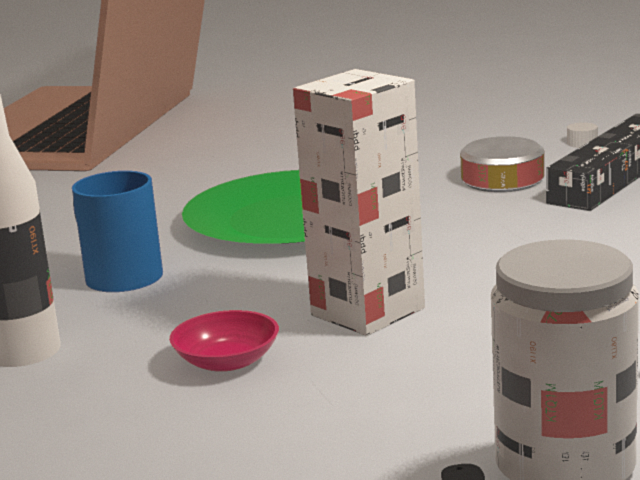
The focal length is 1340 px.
Prompt: How distant is the box seen at (360, 198) from the laptop seen at (122, 91)? (in centimeters) Don't use digits.
Response: Sixty centimetres

Prompt: I want the one farther from the camera, the surface at (177, 33) or the box seen at (360, 198).
Response: The surface at (177, 33)

Prompt: Estimate the camera's range to the laptop seen at (122, 91). (in centimeters) Don't use digits.
Response: One hundred fifty-four centimetres

Prompt: is the surface at (333, 138) closer than 50 centimetres to the camera
Return a boolean.
Response: False

Prompt: In this image, which is closer: the cap seen at (581, 134) or the surface at (327, 205)?
Response: The surface at (327, 205)

Prompt: How much distance separates the camera from the surface at (559, 134)? (in centimeters) Don't use digits.
Response: One hundred fifty-one centimetres

